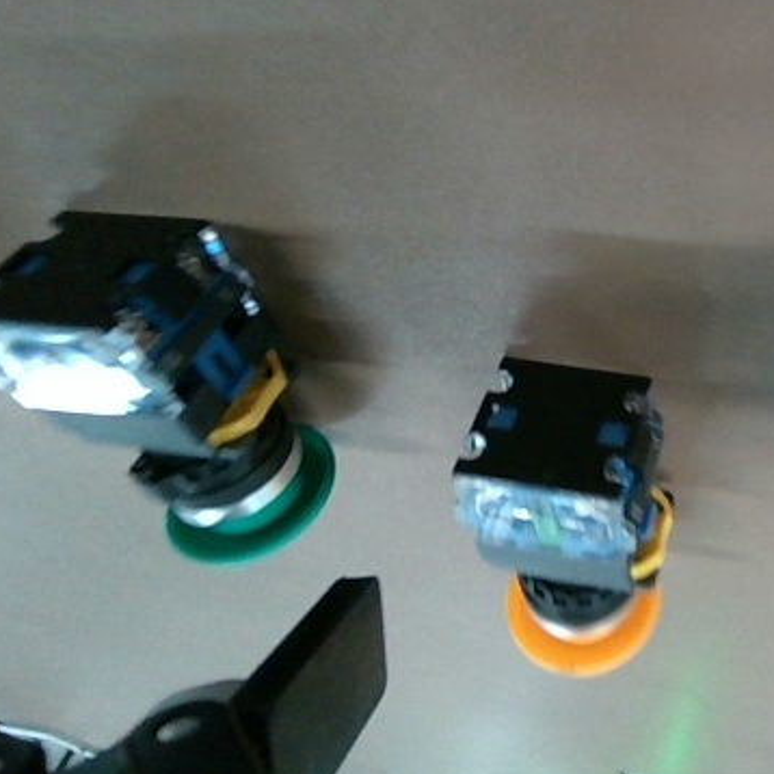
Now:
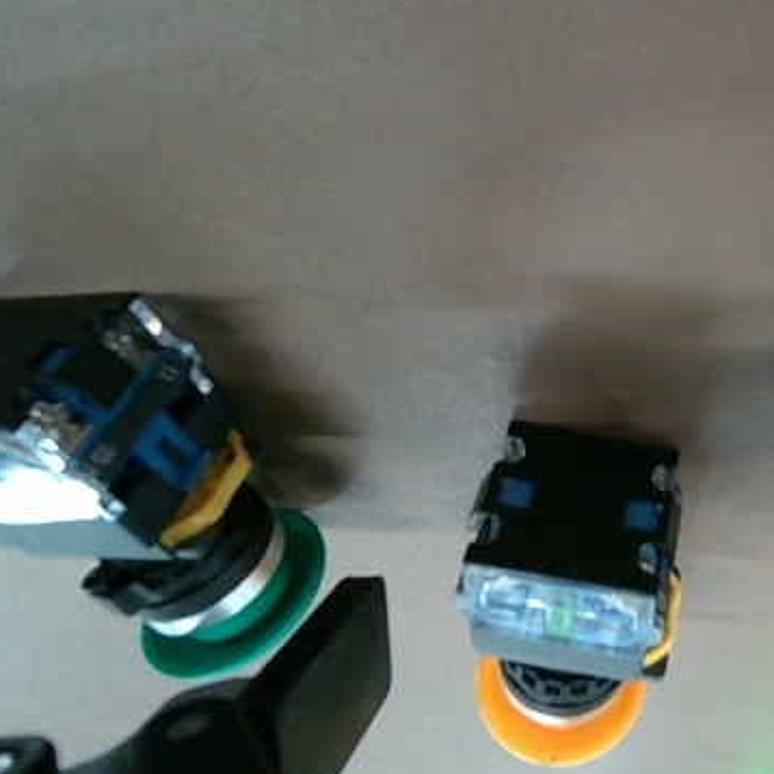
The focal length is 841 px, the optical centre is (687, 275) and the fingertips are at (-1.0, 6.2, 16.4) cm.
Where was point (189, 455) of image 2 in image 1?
[235, 368]
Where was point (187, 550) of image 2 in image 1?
[228, 450]
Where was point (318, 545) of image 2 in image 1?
[329, 461]
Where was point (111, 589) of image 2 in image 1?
[157, 476]
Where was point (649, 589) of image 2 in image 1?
[612, 494]
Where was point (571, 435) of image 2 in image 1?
[556, 368]
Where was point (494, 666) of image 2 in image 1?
[512, 581]
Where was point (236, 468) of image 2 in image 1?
[274, 383]
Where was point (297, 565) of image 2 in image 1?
[310, 476]
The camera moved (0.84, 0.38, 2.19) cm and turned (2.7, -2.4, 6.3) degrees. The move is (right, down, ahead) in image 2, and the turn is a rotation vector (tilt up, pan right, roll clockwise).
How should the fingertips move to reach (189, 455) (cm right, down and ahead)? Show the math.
In image 1: (235, 368)
Lens distortion: small
Without the rotation = (235, 368) rotated by (-2.7, 2.4, -6.3) degrees = (291, 453)
Parallax in x = 291 - 189 = 102 px
Pixels from centre = 291 - 687 = -396 px
Depth = (focal length × move right - pixels from centre × move ahead) / parallax = (841 × 0.84 - (-396) × 2.19) / 102 = (706.44 - (-867.24)) / 102 = 1573.68 / 102 = 15.4 cm
Right of the camera = (x - centre x) × depth / focal length = (189 - 687) × 15.4 / 841 = -9.1 cm
Down from the camera = (y - centre y) × depth / focal length = (455 - 275) × 15.4 / 841 = 3.3 cm
From the fingertips = (right, down, depth) - fingertips = (-9.1, 3.3, 15.4) - (-1.0, 6.2, 16.4) = (-8.1, -2.9, -1.0) cm
Between the fingers? no
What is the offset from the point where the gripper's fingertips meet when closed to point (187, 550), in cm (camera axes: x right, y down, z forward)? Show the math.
In image 1: (228, 450)
Lens distortion: small
Without the rotation = (228, 450) rotated by (-2.7, 2.4, -6.3) degrees = (291, 535)
Parallax in x = 291 - 187 = 104 px
Pixels from centre = 291 - 687 = -396 px
Depth = (focal length × move right - pixels from centre × move ahead) / parallax = (841 × 0.84 - (-396) × 2.19) / 104 = (706.44 - (-867.24)) / 104 = 1573.68 / 104 = 15.1 cm
Right of the camera = (x - centre x) × depth / focal length = (187 - 687) × 15.1 / 841 = -9.0 cm
Down from the camera = (y - centre y) × depth / focal length = (550 - 275) × 15.1 / 841 = 4.9 cm
From the fingertips = (right, down, depth) - fingertips = (-9.0, 4.9, 15.1) - (-1.0, 6.2, 16.4) = (-8.0, -1.3, -1.3) cm
Between the fingers? no
